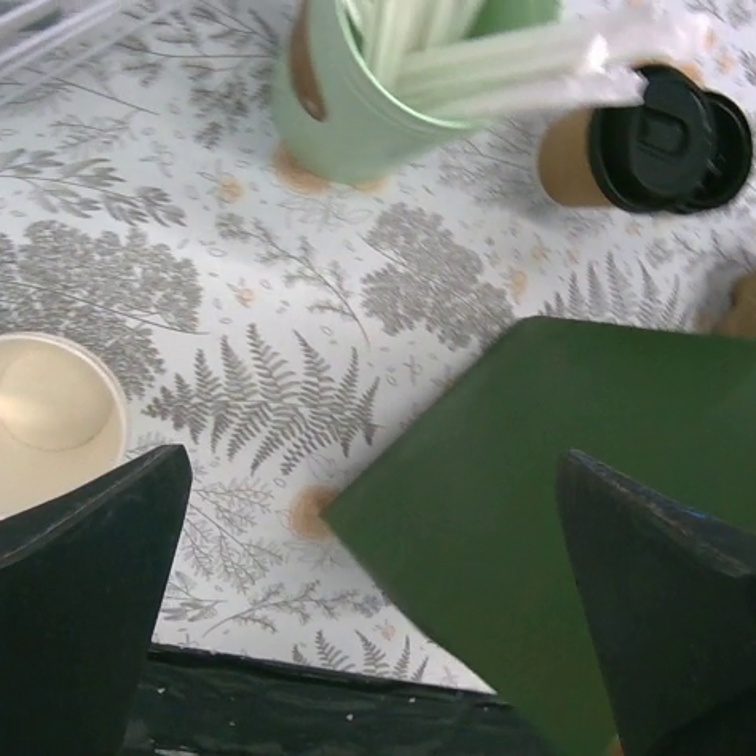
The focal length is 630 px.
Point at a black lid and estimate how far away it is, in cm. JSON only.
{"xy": [729, 168], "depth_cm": 47.8}
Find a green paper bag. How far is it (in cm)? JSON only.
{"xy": [726, 423], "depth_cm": 24.6}
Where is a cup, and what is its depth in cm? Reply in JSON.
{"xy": [21, 421], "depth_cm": 33.8}
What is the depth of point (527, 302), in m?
0.48
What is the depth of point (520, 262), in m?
0.47
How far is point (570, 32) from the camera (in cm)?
25.7
